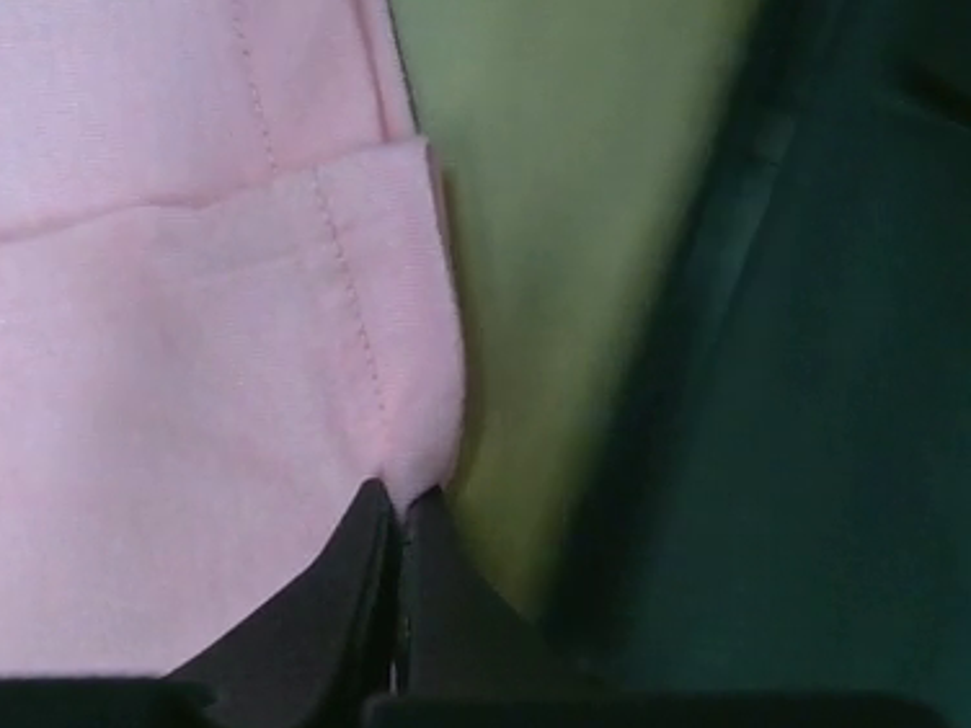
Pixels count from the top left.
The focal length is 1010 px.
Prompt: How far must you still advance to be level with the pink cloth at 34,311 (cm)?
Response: around 2.5 centimeters

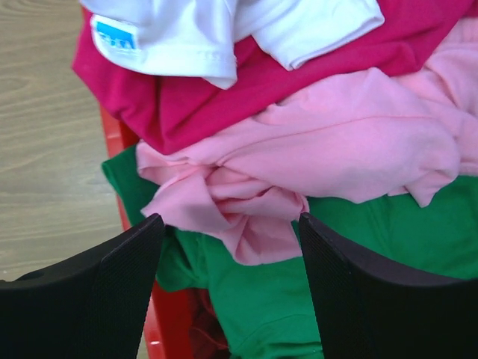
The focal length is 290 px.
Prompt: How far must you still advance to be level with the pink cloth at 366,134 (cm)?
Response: around 3.5 centimeters

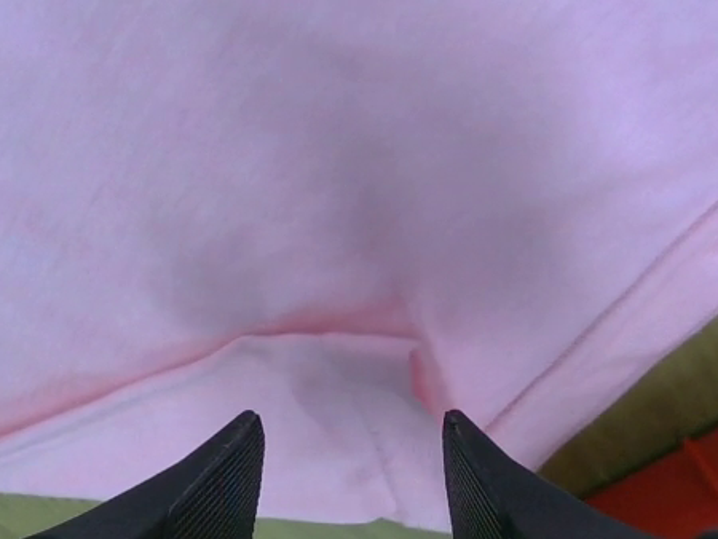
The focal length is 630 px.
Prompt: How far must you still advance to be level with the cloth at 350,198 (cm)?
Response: around 4.0 centimeters

